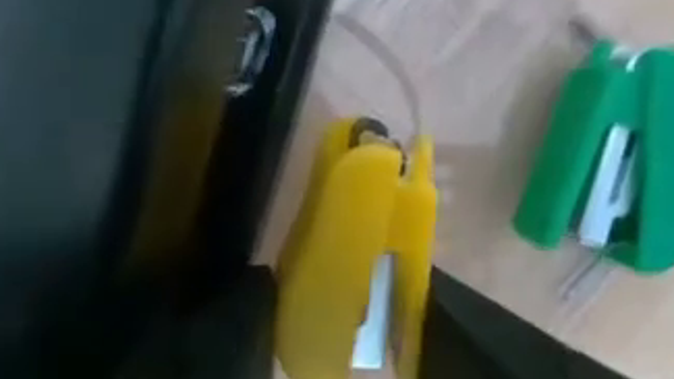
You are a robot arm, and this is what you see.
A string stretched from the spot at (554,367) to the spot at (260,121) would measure 2.1 inches.
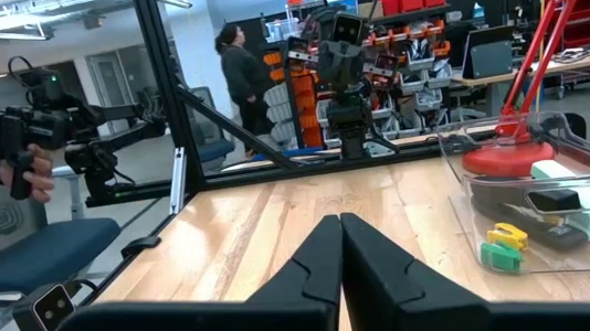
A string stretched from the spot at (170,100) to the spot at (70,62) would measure 197.9 inches.
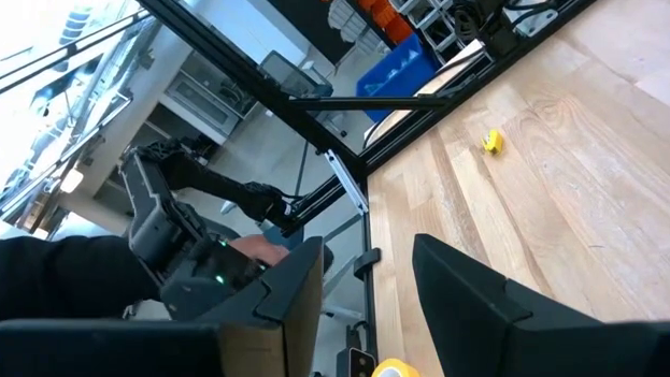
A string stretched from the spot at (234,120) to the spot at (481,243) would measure 211.9 inches.
